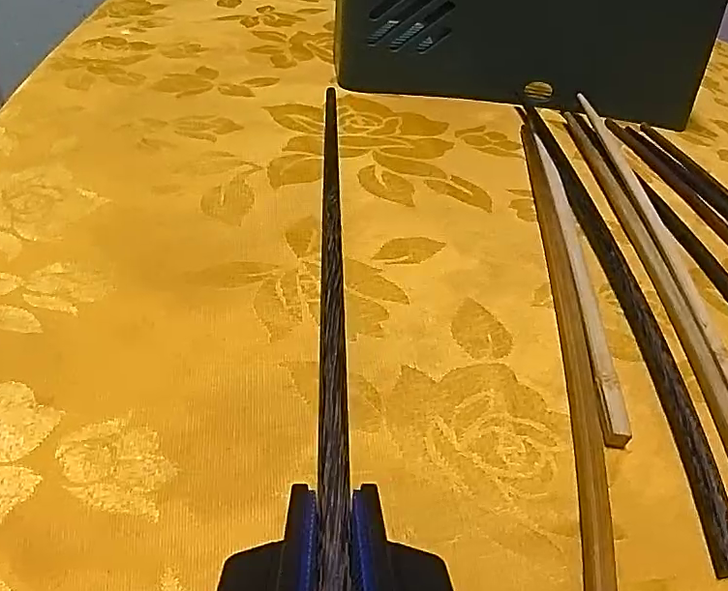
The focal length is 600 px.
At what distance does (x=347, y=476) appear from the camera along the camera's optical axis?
0.133m

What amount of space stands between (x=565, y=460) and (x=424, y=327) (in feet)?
0.184

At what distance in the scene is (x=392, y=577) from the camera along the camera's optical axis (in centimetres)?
8.3

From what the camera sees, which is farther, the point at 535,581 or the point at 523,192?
the point at 523,192

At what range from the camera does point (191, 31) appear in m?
0.360

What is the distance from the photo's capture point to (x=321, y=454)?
5.42 inches

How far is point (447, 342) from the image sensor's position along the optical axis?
170 mm

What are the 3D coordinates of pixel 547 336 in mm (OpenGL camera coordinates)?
(56, -12, -176)

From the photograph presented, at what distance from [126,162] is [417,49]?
0.151m

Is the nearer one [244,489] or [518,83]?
[244,489]

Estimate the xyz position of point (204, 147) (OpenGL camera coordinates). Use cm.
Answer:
(-6.6, 6.4, -24.2)

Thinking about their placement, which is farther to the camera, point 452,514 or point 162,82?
point 162,82

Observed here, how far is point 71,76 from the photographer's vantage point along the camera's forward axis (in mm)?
301

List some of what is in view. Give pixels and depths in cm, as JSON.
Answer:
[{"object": "long dark chopstick", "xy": [334, 300], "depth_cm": 17.6}, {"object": "dark green utensil holder", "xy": [521, 10], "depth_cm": 26.6}]

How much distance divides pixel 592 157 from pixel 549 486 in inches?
7.03

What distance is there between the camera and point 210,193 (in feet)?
0.708

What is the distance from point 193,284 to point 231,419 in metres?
0.053

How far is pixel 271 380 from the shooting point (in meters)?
0.154
